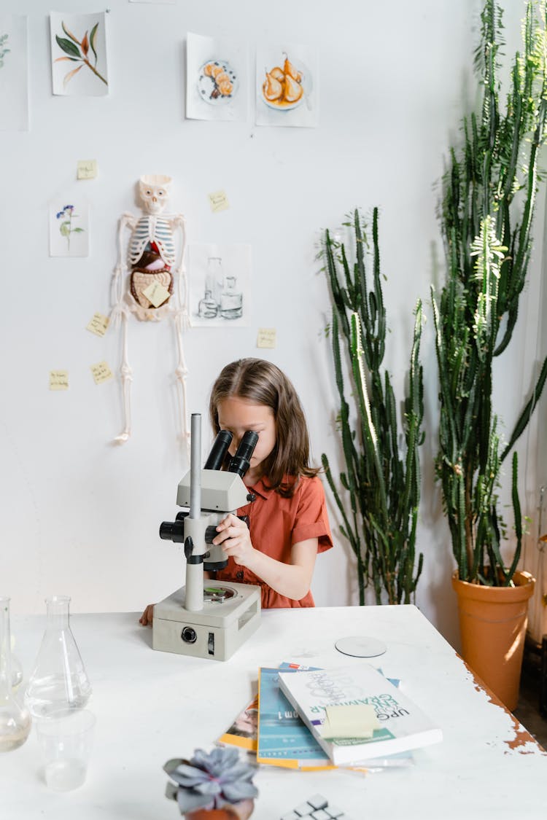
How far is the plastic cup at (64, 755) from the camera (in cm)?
99.0
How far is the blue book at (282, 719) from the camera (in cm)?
108.7
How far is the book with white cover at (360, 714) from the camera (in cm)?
113.4
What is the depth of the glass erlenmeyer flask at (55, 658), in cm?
116.9
